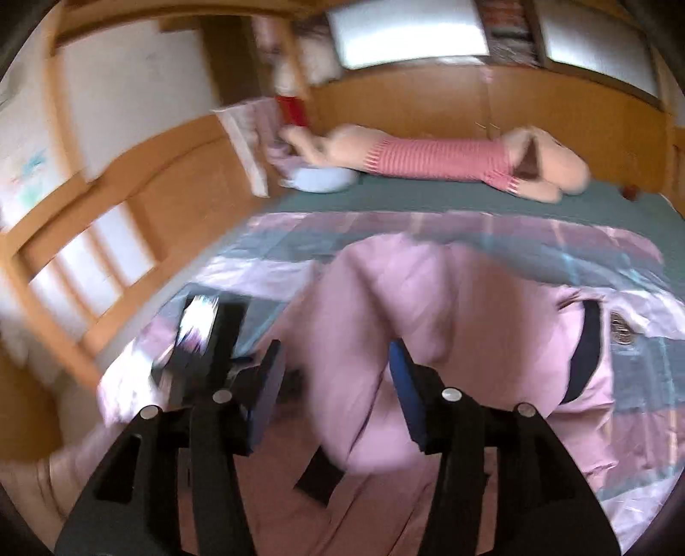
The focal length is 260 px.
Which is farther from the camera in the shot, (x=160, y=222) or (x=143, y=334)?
(x=160, y=222)

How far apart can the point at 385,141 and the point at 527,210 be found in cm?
63.3

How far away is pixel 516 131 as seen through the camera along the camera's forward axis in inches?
26.83

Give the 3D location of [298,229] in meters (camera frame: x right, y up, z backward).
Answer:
(-0.131, 0.161, -0.836)

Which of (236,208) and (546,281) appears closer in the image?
(546,281)

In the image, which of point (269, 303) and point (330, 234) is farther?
point (330, 234)

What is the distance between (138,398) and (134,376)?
0.083 m

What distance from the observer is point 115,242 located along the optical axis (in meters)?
0.604

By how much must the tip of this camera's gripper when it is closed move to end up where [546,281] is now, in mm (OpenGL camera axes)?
(418, 31, -281)

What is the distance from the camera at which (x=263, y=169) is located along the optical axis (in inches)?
41.29

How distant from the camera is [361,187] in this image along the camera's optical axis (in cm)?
101.8

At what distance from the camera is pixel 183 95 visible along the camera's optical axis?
1.459 metres

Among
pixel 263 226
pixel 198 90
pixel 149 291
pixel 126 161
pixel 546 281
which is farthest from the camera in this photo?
pixel 198 90

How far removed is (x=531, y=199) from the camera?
0.668 metres

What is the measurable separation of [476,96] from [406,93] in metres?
0.338

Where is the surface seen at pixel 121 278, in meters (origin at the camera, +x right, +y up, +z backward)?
(-0.700, 0.003, -0.636)

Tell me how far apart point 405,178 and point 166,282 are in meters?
1.003

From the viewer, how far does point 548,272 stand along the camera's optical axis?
42.6 cm

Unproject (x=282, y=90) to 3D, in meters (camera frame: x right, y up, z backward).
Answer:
(-0.325, 1.087, -1.213)

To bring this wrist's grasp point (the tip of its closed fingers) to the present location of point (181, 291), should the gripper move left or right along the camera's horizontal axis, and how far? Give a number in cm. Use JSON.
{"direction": "left", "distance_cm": 48.4}

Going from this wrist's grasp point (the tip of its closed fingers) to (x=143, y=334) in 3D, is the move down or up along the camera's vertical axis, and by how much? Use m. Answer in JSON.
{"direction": "down", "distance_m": 0.118}

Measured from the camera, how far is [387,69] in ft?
3.200

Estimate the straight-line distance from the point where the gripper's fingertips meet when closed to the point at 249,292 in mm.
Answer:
535

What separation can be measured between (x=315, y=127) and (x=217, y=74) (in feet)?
4.161

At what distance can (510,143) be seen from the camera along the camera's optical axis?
68.5 cm

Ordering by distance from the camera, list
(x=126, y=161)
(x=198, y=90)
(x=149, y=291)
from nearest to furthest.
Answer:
(x=126, y=161)
(x=149, y=291)
(x=198, y=90)

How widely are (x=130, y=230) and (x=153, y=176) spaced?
194mm
